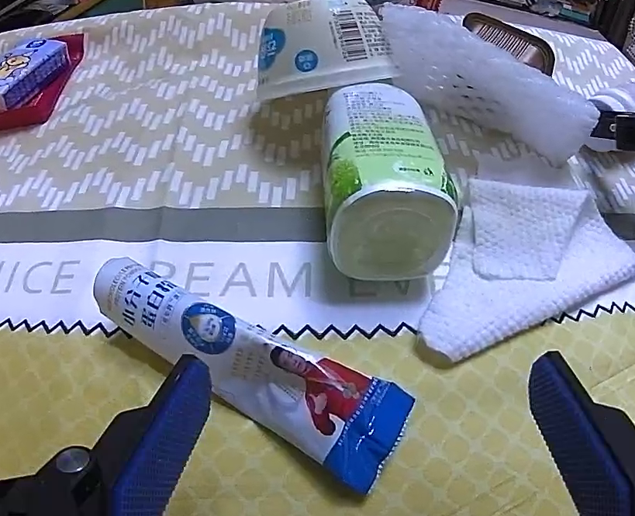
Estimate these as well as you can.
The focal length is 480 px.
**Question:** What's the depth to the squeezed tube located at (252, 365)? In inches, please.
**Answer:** Its depth is about 6.3 in.

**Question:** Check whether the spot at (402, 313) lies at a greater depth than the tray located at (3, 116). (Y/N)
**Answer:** N.

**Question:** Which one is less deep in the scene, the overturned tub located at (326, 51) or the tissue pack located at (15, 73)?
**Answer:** The overturned tub is closer to the camera.

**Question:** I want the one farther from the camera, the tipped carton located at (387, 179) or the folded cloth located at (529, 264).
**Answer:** The folded cloth, it's more distant.

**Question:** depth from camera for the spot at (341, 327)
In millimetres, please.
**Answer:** Close to 198 mm.

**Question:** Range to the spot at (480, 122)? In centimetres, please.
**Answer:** Estimated at 29.3 cm.

